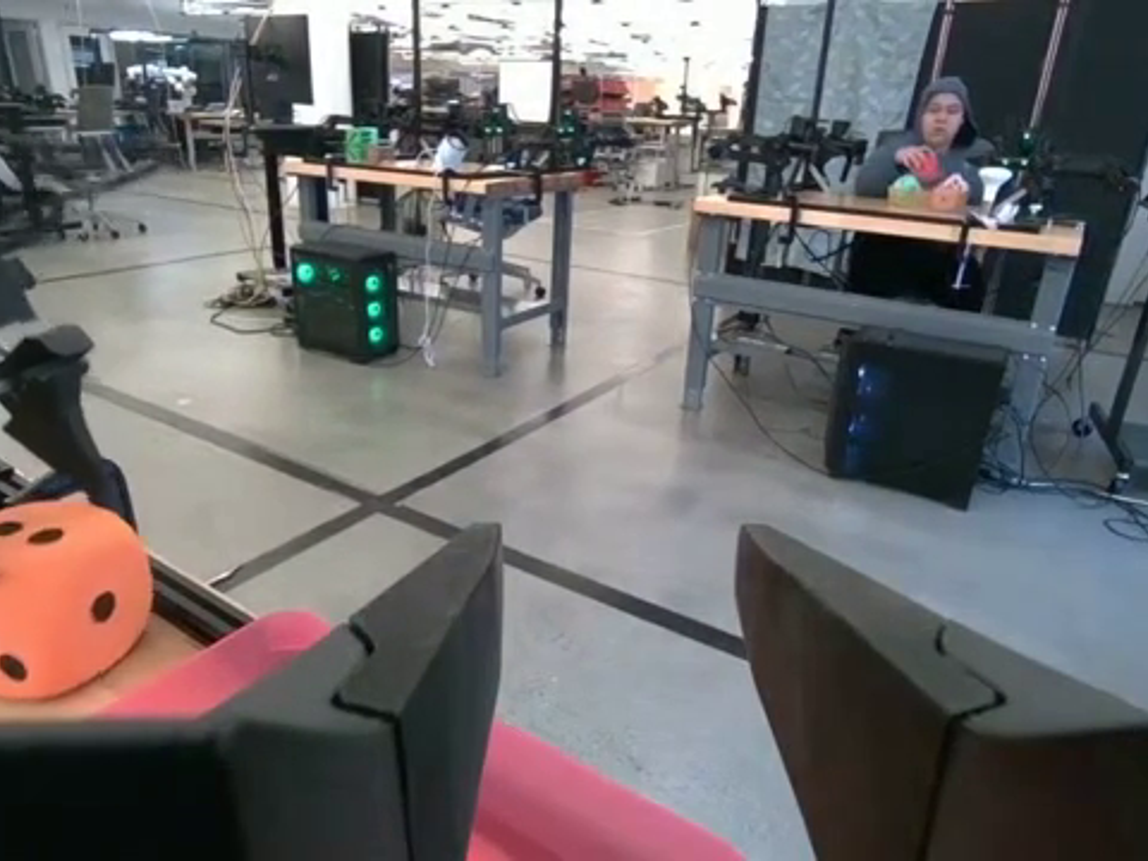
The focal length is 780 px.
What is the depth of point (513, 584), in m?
2.034
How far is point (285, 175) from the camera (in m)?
3.693
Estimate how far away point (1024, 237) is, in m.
2.414
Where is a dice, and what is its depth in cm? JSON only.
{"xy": [29, 632], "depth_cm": 38.7}
